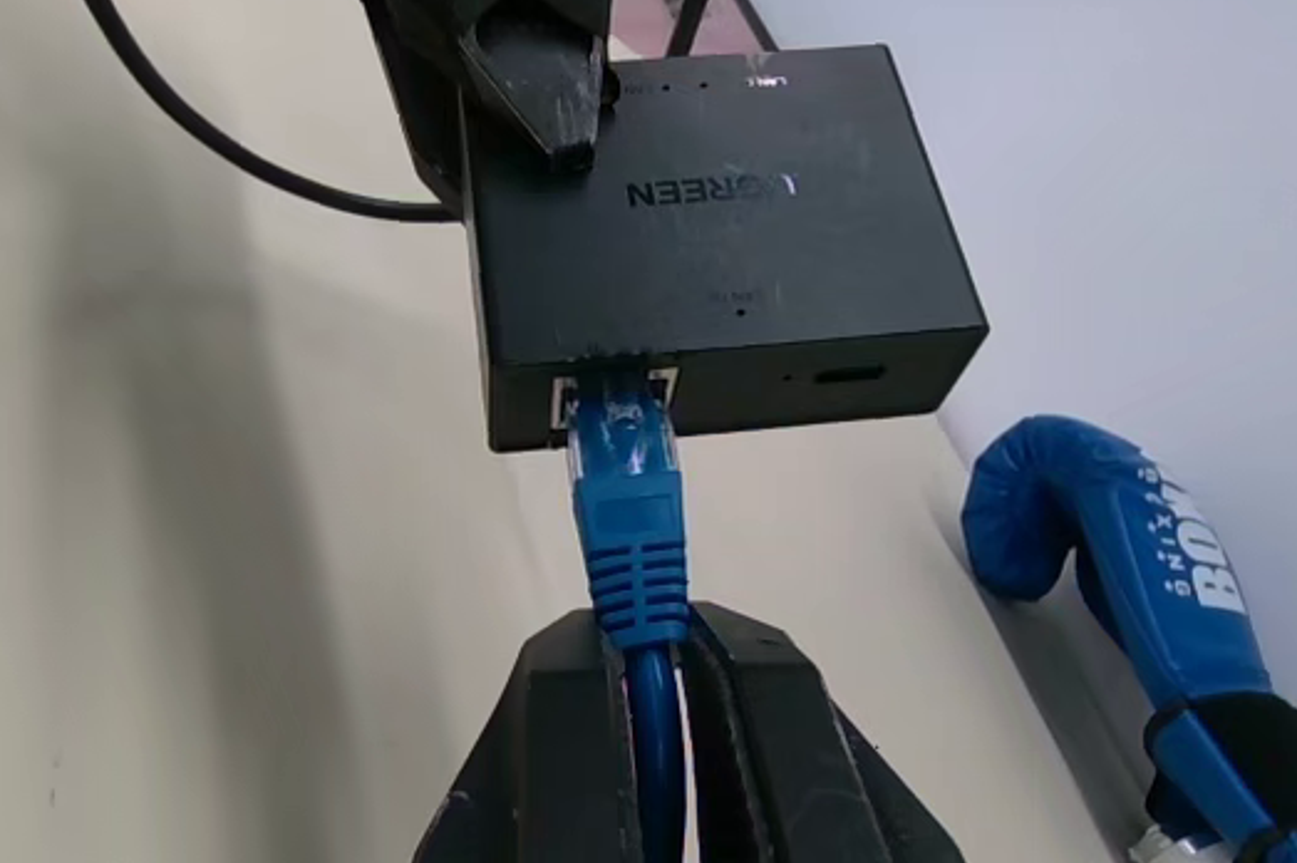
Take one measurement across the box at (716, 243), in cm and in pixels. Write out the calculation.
Real span ≈ 5.9 cm
Edge pixels: (475, 265), (949, 222)
Span in the image = √((949 - 475)² + (265 - 222)²) = 476 px
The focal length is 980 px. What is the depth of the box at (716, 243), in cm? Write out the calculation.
Distance = focal length · real span / span in the image = 980 · 5.9 / 476 = 12.1 cm
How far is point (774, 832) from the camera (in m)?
0.064
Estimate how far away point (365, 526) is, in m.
0.259
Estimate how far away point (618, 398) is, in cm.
10.8
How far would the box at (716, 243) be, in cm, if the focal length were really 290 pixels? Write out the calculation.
Distance = focal length · real span / span in the image = 290 · 5.9 / 476 = 3.6 cm
